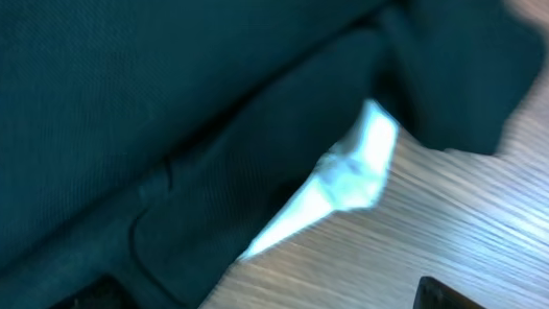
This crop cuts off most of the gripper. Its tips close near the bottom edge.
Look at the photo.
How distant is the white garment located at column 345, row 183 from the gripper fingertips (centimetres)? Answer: The gap is 5.7 centimetres.
